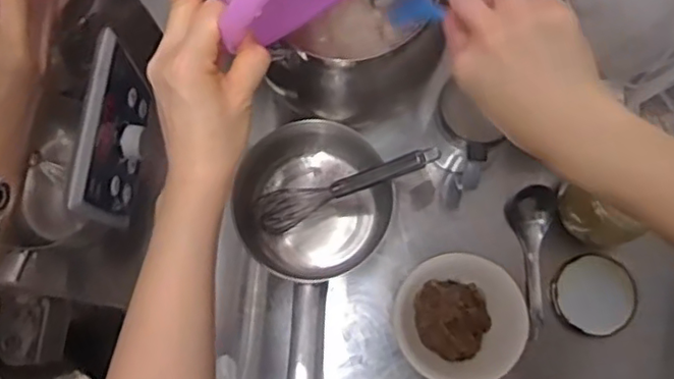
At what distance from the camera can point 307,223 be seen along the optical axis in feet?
2.317

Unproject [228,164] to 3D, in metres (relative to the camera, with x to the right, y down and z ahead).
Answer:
(-0.071, -0.016, 0.425)

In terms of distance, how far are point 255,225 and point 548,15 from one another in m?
0.390

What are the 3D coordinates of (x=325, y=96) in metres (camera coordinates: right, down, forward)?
(-0.011, -0.091, 0.633)

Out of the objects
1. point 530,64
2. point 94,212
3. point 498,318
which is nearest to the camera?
point 530,64

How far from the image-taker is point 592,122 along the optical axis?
1.266ft

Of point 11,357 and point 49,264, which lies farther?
point 49,264

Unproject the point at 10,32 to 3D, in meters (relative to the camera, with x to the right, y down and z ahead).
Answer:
(-0.214, -0.103, 0.423)

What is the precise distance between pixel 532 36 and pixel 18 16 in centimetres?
33.1

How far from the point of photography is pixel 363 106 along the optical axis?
65.4 centimetres

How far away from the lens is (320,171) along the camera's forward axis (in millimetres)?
705

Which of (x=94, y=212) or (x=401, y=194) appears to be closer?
(x=94, y=212)

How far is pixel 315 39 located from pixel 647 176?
14.65 inches

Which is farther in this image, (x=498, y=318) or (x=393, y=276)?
(x=393, y=276)

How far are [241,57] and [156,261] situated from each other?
142 mm

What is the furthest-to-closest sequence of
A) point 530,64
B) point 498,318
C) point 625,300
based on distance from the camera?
point 625,300 > point 498,318 > point 530,64

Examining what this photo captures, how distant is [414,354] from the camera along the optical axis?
61.3 centimetres

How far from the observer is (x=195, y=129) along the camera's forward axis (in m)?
0.414

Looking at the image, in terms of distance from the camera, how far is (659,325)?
767 millimetres

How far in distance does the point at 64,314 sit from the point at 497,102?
0.327 meters

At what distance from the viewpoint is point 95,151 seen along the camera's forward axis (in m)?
0.437

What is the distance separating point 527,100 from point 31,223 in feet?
1.674

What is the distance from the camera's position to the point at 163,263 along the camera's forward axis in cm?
39.7
